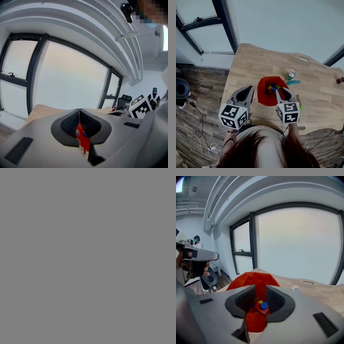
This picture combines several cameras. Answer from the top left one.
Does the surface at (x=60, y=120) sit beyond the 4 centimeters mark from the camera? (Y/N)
Y
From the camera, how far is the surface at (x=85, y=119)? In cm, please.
8.2 centimeters
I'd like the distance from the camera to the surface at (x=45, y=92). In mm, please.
702 millimeters
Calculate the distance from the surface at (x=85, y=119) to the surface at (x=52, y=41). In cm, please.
113.8 centimeters
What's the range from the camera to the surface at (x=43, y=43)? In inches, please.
19.4 inches
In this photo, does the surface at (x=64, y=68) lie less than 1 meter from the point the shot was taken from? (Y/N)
Y
